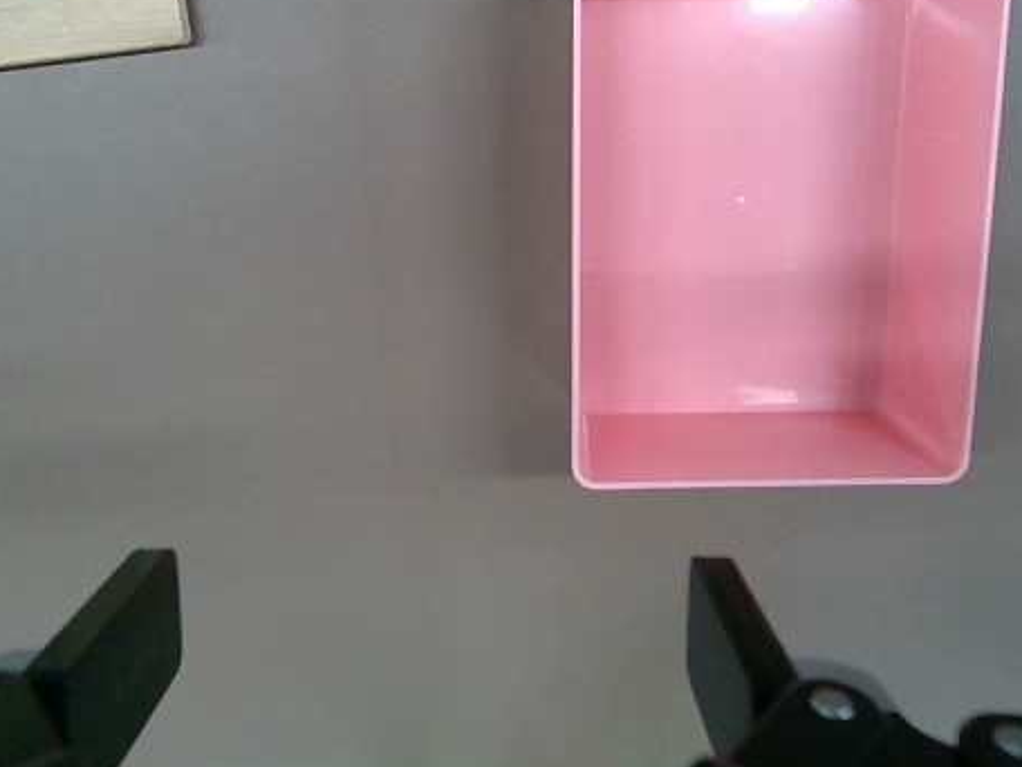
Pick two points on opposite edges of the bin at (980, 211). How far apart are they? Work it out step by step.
Physical span ≈ 25.3 cm
Edge pixels: (572, 209), (991, 209)
Span in the image = 991 − 572 = 419 px
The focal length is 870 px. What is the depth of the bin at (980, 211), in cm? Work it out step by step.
Depth = focal length × physical span / span in the image = 870 × 25.3 / 419 = 52.5 cm
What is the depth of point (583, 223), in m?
0.60
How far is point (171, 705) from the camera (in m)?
0.66
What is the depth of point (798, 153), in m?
0.59
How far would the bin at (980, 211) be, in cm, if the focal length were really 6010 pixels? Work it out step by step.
Depth = focal length × physical span / span in the image = 6010 × 25.3 / 419 = 362.9 cm
